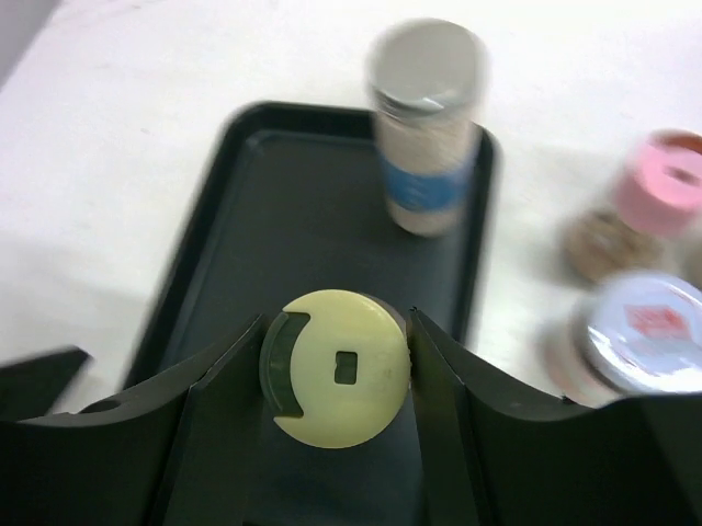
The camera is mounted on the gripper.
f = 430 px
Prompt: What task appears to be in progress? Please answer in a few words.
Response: Moving containers onto or off a tray

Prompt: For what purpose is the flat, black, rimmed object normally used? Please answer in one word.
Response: Carrying

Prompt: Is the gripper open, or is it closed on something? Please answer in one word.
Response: Closed

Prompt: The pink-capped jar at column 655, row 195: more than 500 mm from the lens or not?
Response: no

